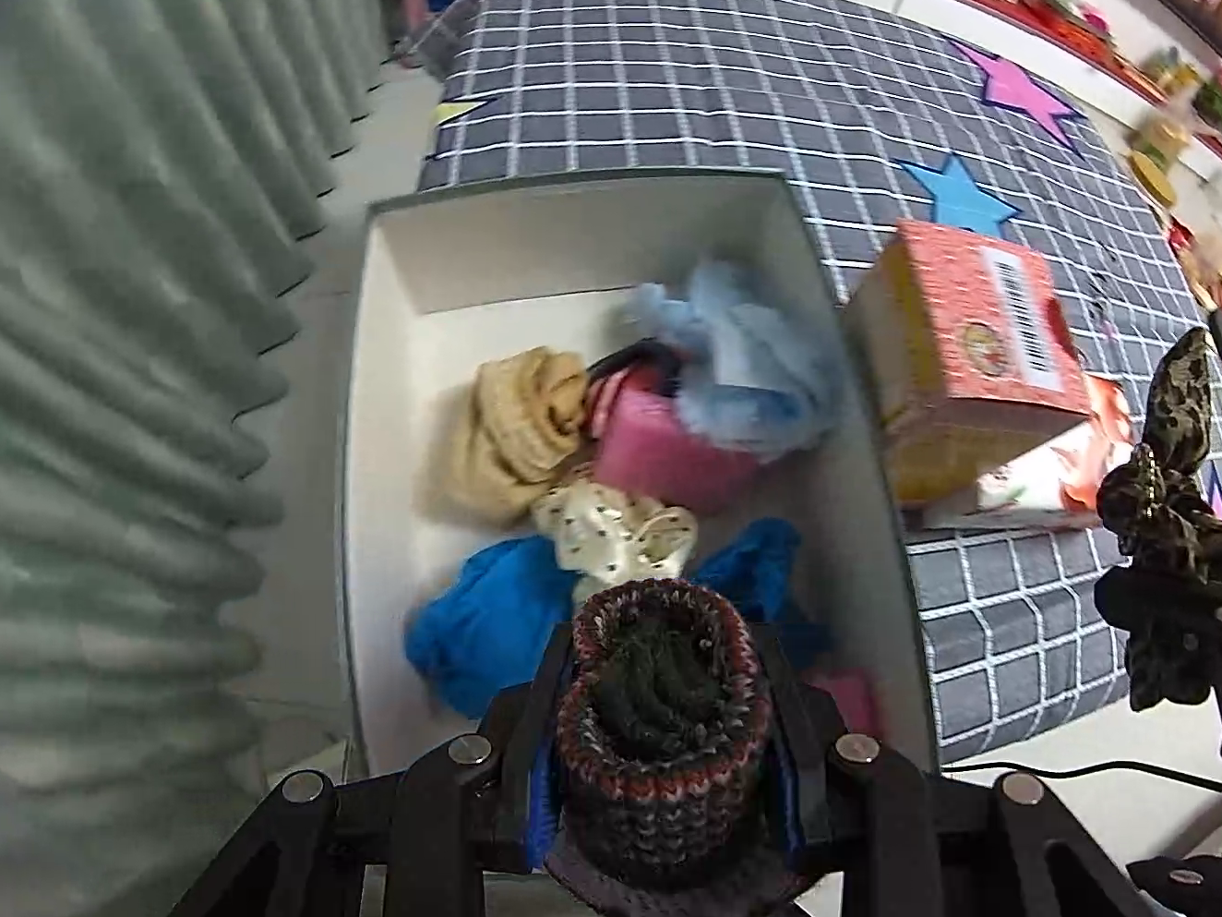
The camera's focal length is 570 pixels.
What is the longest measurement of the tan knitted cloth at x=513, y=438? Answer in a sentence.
The longest side of the tan knitted cloth at x=513, y=438 is approximately 8.7 centimetres.
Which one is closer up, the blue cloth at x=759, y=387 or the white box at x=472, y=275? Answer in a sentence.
Of the blue cloth at x=759, y=387 and the white box at x=472, y=275, the one in front from the camera's view is the blue cloth.
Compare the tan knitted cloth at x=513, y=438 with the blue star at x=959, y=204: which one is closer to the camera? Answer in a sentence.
In the depth comparison of the tan knitted cloth at x=513, y=438 and the blue star at x=959, y=204, the closer one is the tan knitted cloth.
